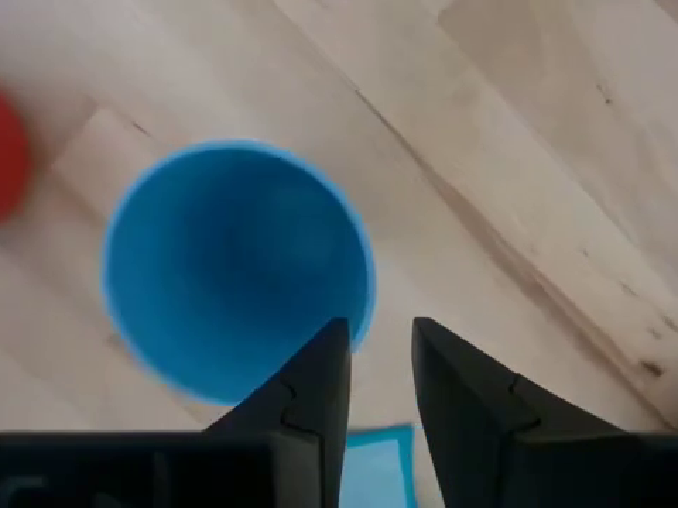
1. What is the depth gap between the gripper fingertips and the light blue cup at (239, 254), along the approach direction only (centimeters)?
Roughly 11.0 centimeters.
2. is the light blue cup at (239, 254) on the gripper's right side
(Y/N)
N.
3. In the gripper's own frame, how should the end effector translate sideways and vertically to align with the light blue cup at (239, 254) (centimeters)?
Left 6.2 centimeters / down 2.0 centimeters.
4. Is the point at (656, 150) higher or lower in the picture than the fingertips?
Higher.
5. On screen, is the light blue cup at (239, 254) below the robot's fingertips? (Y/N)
N.
